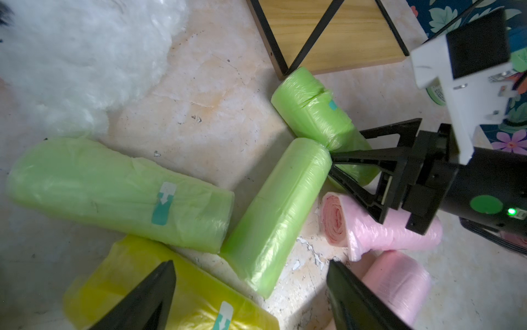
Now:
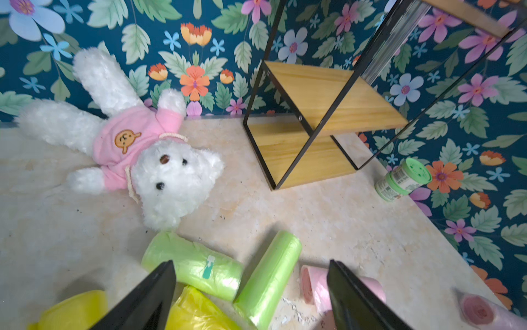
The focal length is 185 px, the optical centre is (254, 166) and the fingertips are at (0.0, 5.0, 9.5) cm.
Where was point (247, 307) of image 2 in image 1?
[242, 262]
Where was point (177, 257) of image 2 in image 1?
[91, 188]
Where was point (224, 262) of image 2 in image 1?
[196, 194]
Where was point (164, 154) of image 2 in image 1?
out of view
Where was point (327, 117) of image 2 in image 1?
out of view
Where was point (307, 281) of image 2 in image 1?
[333, 213]
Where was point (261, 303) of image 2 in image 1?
[265, 256]
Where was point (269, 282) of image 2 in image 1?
[278, 222]
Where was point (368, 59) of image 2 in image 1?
out of view
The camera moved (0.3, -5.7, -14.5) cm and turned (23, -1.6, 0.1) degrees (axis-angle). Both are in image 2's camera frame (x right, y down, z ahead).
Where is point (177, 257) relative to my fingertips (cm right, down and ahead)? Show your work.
Same point in image 1: (91, 188)
Lens distortion: small
Corrected for the turn = (91, 188) rotated by (-23, 1.6, -0.1) degrees = (78, 270)
Parallax in x = 78 - 177 = -99 px
Pixels from centre = 78 - 254 = -176 px
Depth = (focal length × move right - pixels from centre × move ahead) / parallax = (185 × 0.3 - (-176) × (-14.5)) / (-99) = (55.5 - 2552) / (-99) = -2496.5 / (-99) = 25.2 cm
Right of the camera ≈ -10.5 cm
Down from the camera ≈ 11.6 cm
From the fingertips = (right, down, depth) - fingertips = (-10.5, 11.6, 25.2) - (0.0, 5.0, 9.5) = (-10.5, 6.6, 15.7) cm
If I closed now, would that point be between the fingertips? no
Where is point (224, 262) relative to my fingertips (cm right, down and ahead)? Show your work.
Same point in image 1: (196, 194)
Lens distortion: small
Corrected for the turn = (196, 194) rotated by (-23, 1.6, -0.1) degrees = (193, 279)
Parallax in x = 193 - 224 = -31 px
Pixels from centre = 193 - 254 = -61 px
Depth = (focal length × move right - pixels from centre × move ahead) / parallax = (185 × 0.3 - (-61) × (-14.5)) / (-31) = (55.5 - 884.5) / (-31) = -829 / (-31) = 26.7 cm
Right of the camera ≈ -4.3 cm
Down from the camera ≈ 13.0 cm
From the fingertips = (right, down, depth) - fingertips = (-4.3, 13.0, 26.7) - (0.0, 5.0, 9.5) = (-4.3, 8.0, 17.2) cm
If I closed now, would that point be between the fingertips? no
